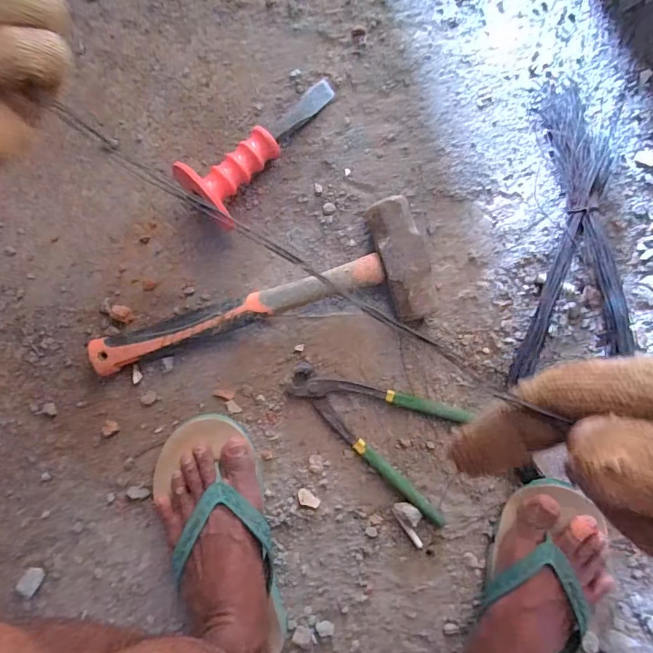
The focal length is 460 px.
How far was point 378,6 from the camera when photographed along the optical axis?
1.505 feet

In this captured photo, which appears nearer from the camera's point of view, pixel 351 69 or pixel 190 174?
pixel 190 174

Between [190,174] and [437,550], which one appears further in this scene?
[437,550]

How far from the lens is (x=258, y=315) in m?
0.452

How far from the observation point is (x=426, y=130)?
0.469 metres

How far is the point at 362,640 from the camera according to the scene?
0.500 m

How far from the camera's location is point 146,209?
0.472 m

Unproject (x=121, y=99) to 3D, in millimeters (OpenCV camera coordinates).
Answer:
(-209, -232, 468)

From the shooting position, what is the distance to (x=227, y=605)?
418 millimetres

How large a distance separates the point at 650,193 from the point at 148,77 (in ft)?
1.708

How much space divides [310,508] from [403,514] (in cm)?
9.8

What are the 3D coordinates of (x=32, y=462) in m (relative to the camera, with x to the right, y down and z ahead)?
(-0.310, 0.144, 0.485)

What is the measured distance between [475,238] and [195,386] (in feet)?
1.095

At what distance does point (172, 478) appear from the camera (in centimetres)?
45.9

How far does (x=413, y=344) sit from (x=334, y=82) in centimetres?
27.8

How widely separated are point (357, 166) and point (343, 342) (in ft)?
0.595

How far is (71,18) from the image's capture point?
46.2cm

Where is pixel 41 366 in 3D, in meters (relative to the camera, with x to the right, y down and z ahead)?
(-0.301, 0.042, 0.485)

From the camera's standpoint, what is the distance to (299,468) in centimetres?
49.2

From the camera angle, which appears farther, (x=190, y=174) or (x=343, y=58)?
(x=343, y=58)

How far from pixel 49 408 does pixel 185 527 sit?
0.191 metres
